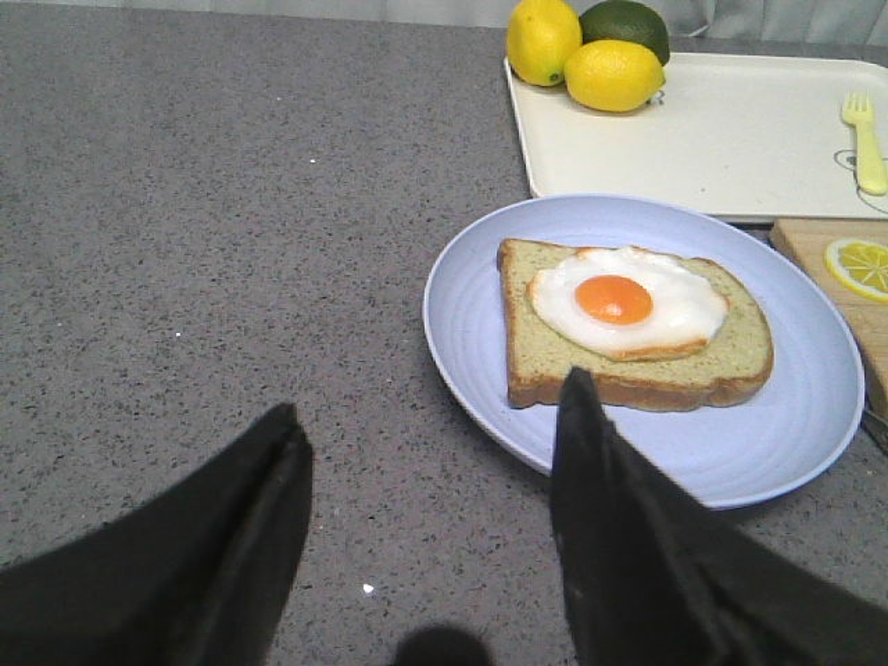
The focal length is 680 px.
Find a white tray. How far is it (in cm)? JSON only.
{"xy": [744, 139], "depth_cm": 56.8}
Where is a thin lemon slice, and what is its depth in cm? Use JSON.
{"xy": [855, 260], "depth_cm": 42.4}
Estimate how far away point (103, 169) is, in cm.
49.2
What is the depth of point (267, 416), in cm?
10.5
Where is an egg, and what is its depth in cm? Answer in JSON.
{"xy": [627, 304], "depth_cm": 35.7}
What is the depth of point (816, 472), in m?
0.294
